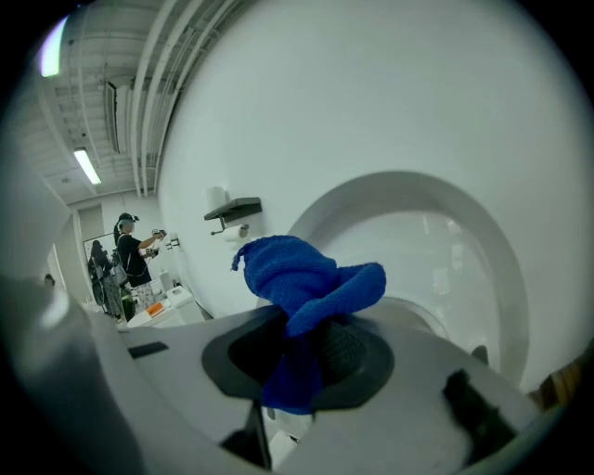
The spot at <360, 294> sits 0.081 m from the camera.
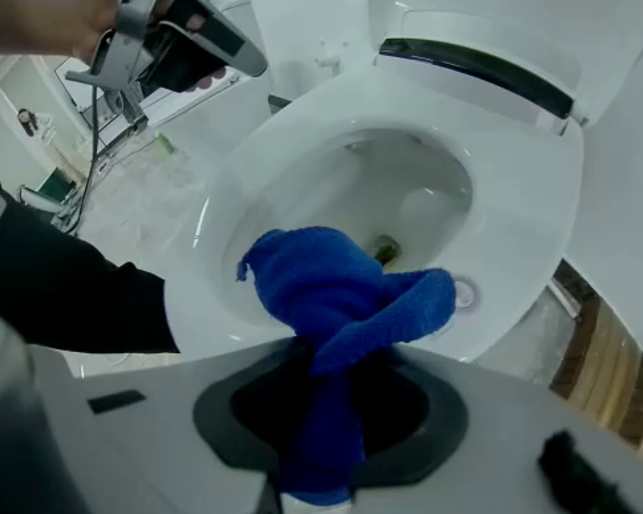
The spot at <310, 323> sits 0.099 m from the camera.
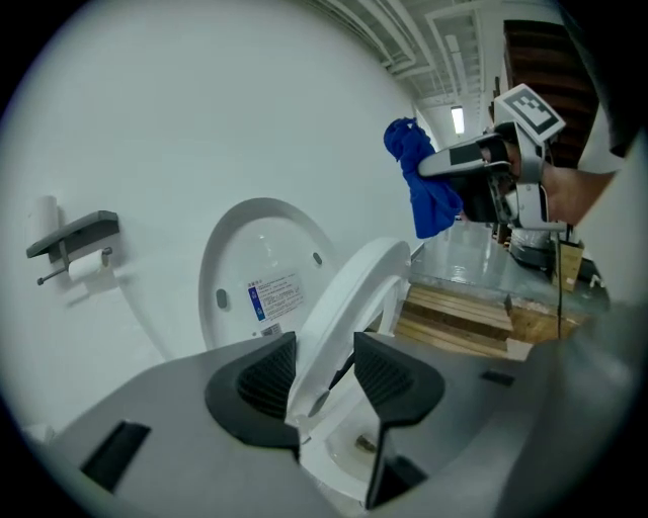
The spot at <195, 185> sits 0.318 m from the camera.
